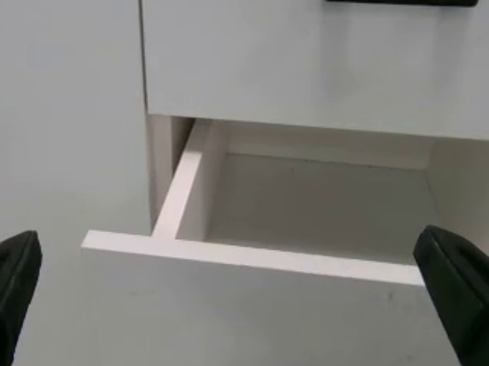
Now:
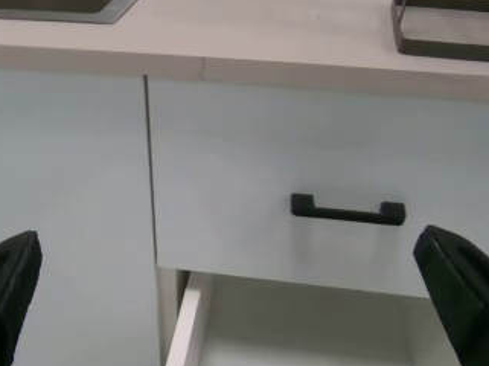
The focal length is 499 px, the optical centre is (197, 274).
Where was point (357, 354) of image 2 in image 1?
[395, 252]
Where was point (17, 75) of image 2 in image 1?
out of view
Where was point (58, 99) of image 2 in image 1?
out of view
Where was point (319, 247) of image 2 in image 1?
[357, 61]
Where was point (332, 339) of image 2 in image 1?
[364, 237]
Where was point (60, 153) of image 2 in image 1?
out of view
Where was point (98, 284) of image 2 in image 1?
[74, 142]
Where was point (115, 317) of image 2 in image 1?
[96, 194]
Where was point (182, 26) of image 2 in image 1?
out of view
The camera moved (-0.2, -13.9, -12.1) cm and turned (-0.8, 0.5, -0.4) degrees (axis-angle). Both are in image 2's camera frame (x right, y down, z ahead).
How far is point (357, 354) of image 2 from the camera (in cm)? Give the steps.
Same point in image 1: (395, 252)
Lens distortion: small
Without the rotation = (395, 252) rotated by (0.8, -0.5, 0.4) degrees = (390, 246)
Shift in y = 246 - 354 = -108 px
Pixels from centre = 246 - 274 = -28 px
Depth = (focal length · move down - pixels from centre · move ahead) / shift = (499 · (-13.9) - (-28) · (-12.1)) / (-108) = (-6936.1 - 338.8) / (-108) = -7274.9 / (-108) = 67.4 cm
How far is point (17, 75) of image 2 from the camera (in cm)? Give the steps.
Same point in image 1: out of view, so can't triangulate
Depth by eye ≈ 42.3 cm
